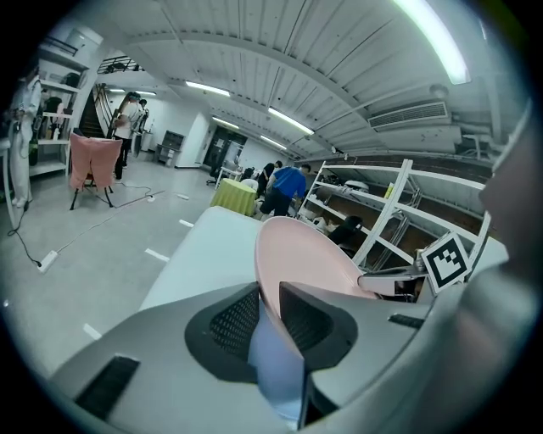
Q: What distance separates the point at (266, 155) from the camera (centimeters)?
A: 563.0 cm from the camera.
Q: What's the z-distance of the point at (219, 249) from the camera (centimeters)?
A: Maybe 36.5 cm.
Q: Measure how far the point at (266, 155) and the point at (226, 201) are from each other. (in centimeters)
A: approx 455.9 cm
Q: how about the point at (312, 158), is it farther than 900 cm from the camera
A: Nope
